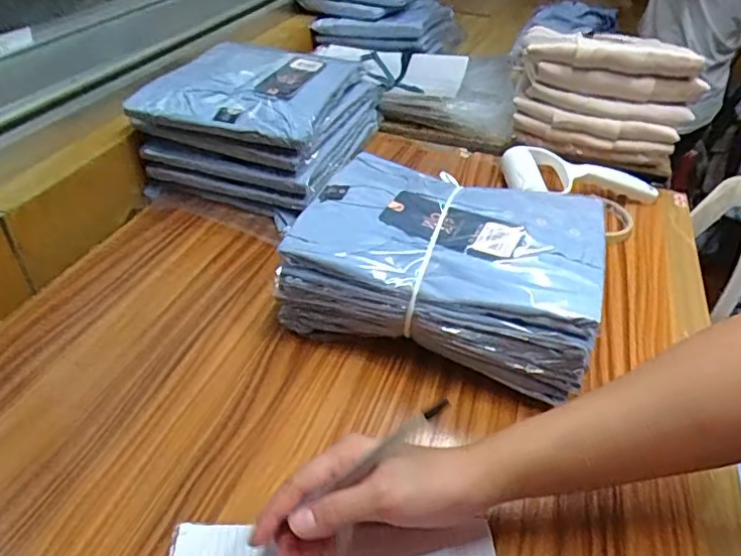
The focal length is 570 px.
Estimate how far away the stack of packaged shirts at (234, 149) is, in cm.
71.4
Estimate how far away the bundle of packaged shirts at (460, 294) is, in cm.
52.5
